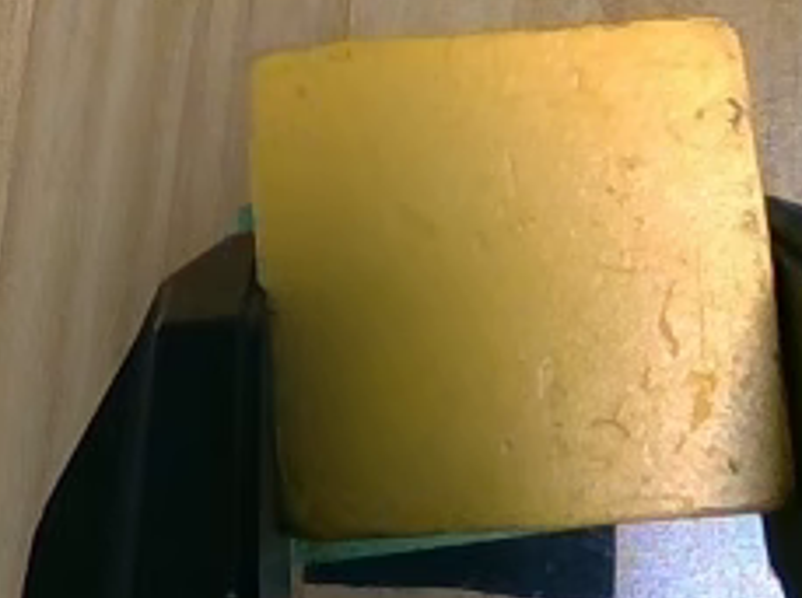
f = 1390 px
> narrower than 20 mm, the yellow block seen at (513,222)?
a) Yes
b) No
b
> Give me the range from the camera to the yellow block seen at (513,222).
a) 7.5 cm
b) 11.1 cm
b
